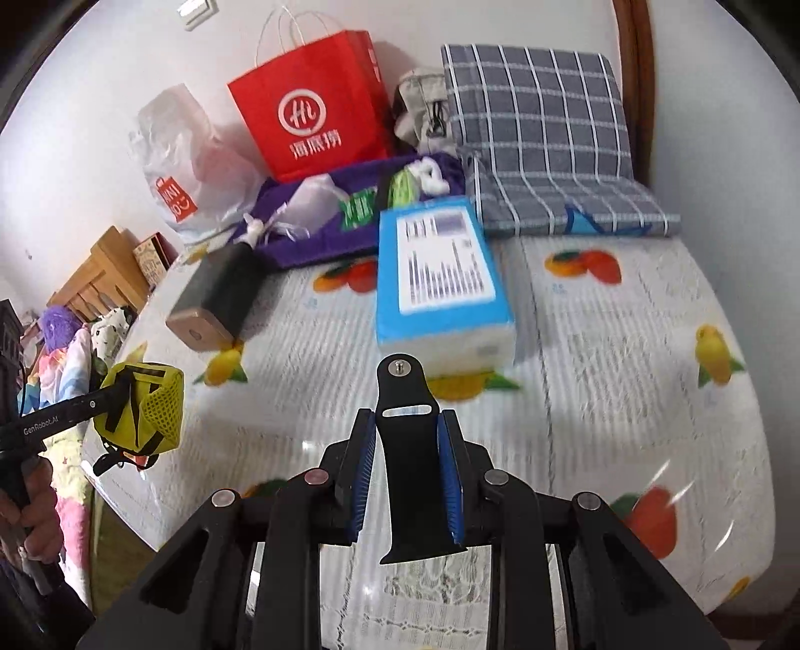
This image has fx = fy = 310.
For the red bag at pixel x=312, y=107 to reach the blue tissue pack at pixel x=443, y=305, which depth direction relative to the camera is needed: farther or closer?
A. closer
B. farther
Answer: A.
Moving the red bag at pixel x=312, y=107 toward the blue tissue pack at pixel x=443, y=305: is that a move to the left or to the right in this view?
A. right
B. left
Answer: A.
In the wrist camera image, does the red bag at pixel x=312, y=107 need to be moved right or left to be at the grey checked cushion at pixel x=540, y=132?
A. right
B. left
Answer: A.
